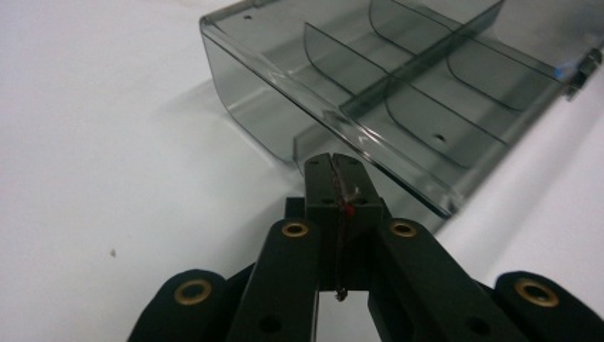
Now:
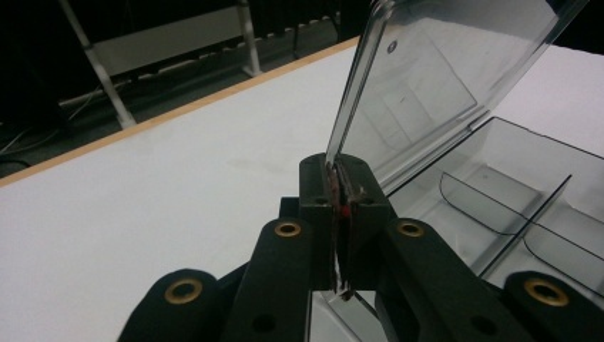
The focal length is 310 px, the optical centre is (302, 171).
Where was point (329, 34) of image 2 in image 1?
out of view
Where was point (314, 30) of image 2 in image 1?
out of view
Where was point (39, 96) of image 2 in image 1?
out of view
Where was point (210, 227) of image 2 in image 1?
[101, 55]
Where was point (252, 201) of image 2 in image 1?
[157, 32]
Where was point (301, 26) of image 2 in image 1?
out of view
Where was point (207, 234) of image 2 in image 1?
[97, 61]
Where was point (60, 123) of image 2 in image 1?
out of view
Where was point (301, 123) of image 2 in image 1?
out of view
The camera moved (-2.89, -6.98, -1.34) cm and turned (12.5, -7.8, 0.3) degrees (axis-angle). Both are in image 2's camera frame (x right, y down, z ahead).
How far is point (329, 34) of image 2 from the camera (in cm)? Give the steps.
Same point in image 1: out of view, so can't triangulate
Depth by eye ≈ 223.2 cm
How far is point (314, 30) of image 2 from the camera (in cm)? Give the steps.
Same point in image 1: out of view, so can't triangulate
Depth by eye ≈ 232.3 cm
